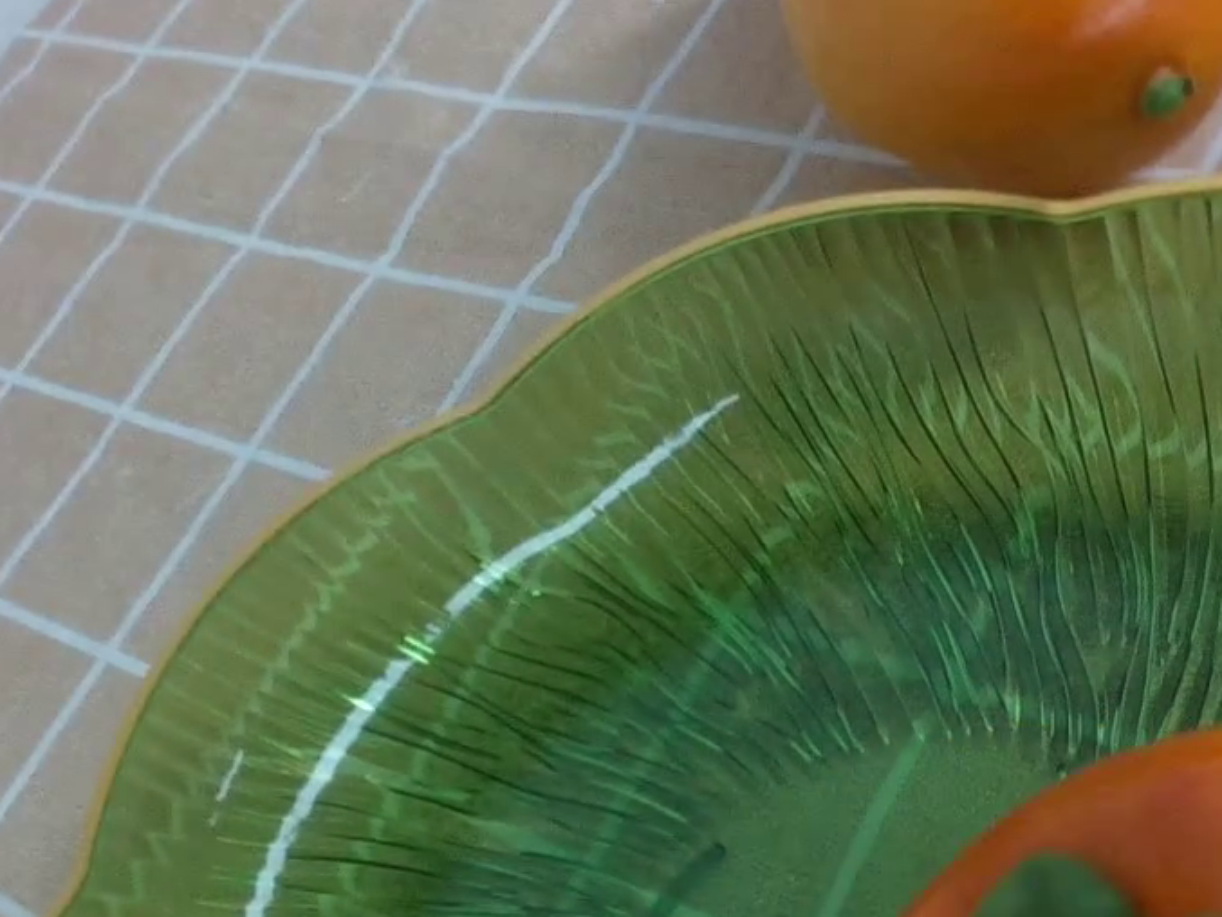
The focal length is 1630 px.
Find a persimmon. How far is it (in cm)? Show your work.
Pixel: (1029, 91)
Opposite edges: (822, 95), (1215, 95)
Span in pixels = 1215 - 822 = 393 px
True span ≈ 5.9 cm
Distance = focal length * true span / span in pixels = 1630 * 5.9 / 393 = 24.5 cm
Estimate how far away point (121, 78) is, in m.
0.454
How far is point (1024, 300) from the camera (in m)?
0.224
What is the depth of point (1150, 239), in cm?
21.0
